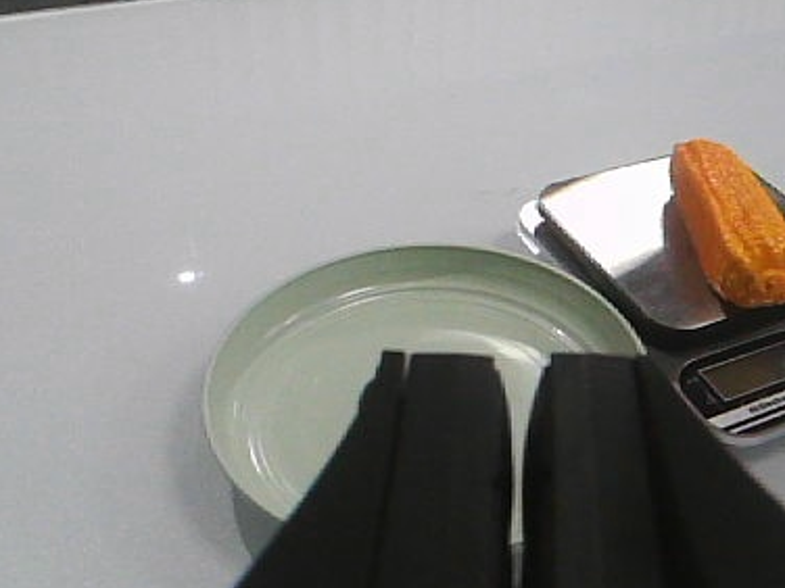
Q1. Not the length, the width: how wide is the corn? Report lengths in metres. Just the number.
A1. 0.046

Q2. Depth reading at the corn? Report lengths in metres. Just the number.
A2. 0.479

